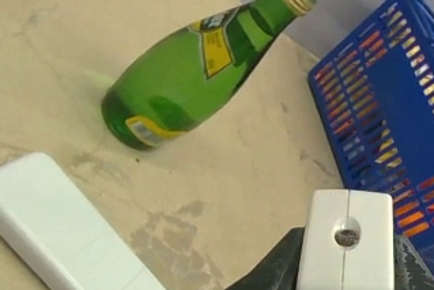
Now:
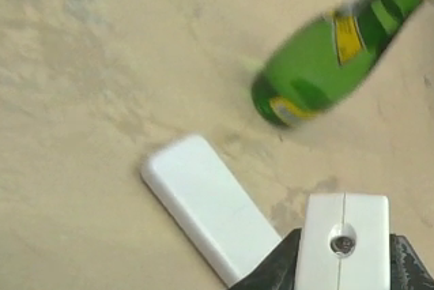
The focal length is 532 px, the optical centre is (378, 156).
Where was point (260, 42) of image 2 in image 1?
[109, 58]
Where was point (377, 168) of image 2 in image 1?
[241, 192]
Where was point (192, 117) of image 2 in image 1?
[31, 135]
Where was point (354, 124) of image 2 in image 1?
[215, 147]
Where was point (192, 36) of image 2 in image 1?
[28, 45]
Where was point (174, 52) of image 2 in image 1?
[7, 62]
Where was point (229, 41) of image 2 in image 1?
[73, 54]
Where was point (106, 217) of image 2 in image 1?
out of view
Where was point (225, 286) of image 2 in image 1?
out of view
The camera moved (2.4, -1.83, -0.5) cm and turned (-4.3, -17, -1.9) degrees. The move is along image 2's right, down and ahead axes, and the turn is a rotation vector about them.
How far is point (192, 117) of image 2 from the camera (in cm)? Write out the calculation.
Same point in image 1: (31, 135)
Lens distortion: too large to triangulate
Depth ≈ 40.1 cm
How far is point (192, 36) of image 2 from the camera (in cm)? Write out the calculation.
Same point in image 1: (28, 45)
Lens distortion: too large to triangulate
Depth ≈ 43.8 cm
